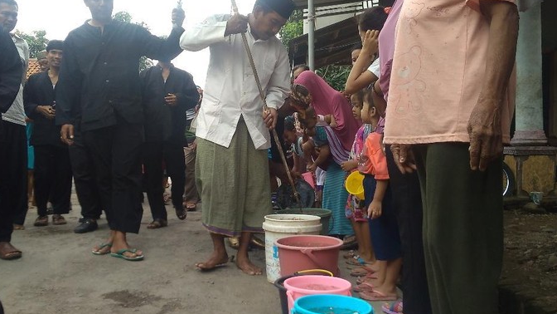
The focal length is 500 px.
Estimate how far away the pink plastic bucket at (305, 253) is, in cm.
283.6
